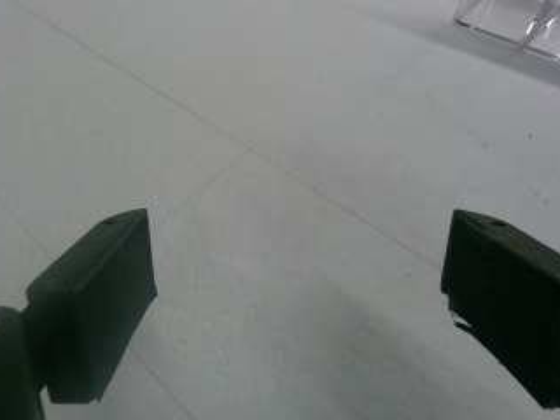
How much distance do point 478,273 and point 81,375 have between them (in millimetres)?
82

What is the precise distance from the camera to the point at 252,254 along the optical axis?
14.8 centimetres

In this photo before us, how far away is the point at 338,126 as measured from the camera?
18.8cm

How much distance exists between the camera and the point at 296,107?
0.20m

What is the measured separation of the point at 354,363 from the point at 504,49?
20.2 centimetres

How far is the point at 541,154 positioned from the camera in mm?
177

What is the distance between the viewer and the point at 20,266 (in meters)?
0.14

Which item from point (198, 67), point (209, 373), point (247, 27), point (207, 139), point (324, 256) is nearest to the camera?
point (209, 373)

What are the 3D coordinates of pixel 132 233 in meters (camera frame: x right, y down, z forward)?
(-0.033, 0.005, 0.085)

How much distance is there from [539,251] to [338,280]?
0.246 ft

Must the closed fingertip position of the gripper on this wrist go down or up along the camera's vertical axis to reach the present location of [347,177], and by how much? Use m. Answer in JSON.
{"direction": "up", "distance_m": 0.021}

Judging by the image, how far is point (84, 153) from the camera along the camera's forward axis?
7.02 inches

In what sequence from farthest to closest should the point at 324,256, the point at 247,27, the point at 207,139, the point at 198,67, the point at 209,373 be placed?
the point at 247,27, the point at 198,67, the point at 207,139, the point at 324,256, the point at 209,373

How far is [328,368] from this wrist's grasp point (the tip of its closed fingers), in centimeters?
4.9

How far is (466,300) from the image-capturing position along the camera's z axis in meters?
0.09

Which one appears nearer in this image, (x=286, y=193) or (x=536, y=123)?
(x=286, y=193)

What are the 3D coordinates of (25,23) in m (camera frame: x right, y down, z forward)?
(-0.168, -0.123, 0.242)

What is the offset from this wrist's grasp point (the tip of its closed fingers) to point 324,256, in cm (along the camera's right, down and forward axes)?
(1.3, 1.2, 3.5)

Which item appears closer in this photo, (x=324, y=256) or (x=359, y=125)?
(x=324, y=256)

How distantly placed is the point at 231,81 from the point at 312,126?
56 mm

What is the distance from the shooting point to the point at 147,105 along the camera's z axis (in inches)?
7.75

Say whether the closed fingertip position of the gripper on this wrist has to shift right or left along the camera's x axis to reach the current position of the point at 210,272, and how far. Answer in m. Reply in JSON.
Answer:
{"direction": "left", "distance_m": 0.030}

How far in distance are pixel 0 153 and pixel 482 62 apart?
0.26m

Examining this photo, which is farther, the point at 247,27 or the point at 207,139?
the point at 247,27

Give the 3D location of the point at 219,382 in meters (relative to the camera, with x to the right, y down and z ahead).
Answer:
(-0.020, 0.056, 0.122)

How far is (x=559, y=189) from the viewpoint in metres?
0.17
